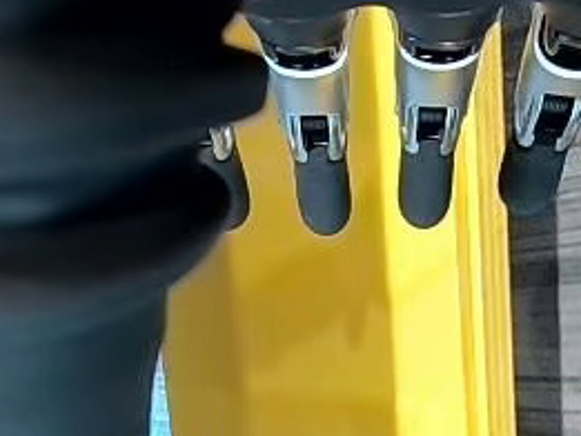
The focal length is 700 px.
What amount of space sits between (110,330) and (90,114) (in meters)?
0.018

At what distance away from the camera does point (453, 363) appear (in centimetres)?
46.5

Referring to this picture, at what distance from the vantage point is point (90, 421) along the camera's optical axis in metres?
0.062

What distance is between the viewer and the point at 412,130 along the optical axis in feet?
0.556

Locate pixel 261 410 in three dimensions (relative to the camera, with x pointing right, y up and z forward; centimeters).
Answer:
(-2.9, -18.7, 67.0)

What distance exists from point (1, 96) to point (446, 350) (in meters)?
0.449

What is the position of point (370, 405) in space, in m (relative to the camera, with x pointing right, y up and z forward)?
(0.063, -0.149, 0.539)

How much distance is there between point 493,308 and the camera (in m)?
0.448

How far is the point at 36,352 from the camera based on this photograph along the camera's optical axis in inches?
2.19

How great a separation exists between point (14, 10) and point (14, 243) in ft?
0.050

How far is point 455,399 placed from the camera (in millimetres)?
465

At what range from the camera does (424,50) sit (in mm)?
142

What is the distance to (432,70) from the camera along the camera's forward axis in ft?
0.484

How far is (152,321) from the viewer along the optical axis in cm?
6.3

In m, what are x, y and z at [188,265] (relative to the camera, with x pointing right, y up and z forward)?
(-0.009, -0.004, 0.063)
